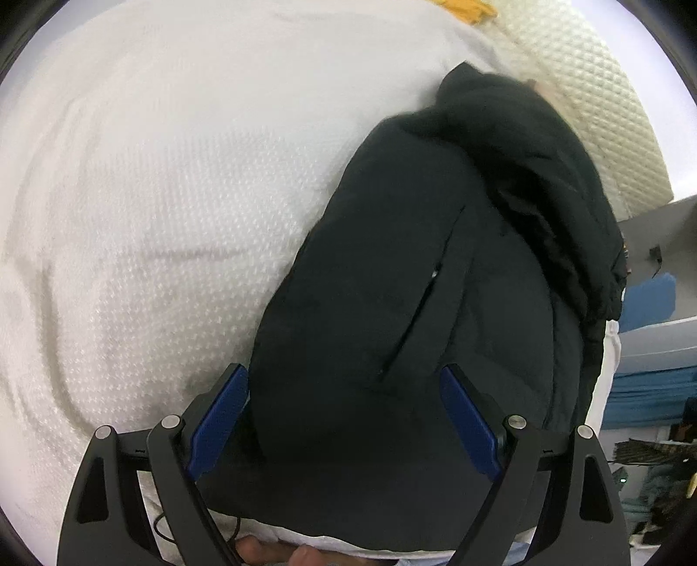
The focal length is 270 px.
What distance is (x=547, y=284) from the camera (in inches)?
9.87

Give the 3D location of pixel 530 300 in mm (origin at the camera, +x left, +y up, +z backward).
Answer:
(-183, -9, -216)

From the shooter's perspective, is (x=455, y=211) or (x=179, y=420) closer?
(x=179, y=420)

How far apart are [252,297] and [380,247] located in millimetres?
81

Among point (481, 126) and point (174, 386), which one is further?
point (481, 126)

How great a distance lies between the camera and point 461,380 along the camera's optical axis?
98 mm

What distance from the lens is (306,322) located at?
13.2 cm

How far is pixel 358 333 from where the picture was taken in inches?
5.34

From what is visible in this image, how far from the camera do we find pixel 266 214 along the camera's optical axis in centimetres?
17.1

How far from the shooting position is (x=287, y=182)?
0.596 feet

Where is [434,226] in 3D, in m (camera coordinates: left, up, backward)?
(-0.062, 0.044, -0.173)

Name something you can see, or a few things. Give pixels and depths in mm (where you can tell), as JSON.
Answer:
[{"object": "cream quilted headboard", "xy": [601, 109]}, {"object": "black padded hooded jacket", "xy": [436, 305], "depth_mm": 158}]

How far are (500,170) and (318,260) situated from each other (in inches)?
7.85

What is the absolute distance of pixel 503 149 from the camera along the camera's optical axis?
186 mm

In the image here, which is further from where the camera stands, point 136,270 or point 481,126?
point 481,126

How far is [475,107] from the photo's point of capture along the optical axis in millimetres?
178

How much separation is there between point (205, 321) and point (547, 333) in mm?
307

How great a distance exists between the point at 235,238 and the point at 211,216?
1.01 inches
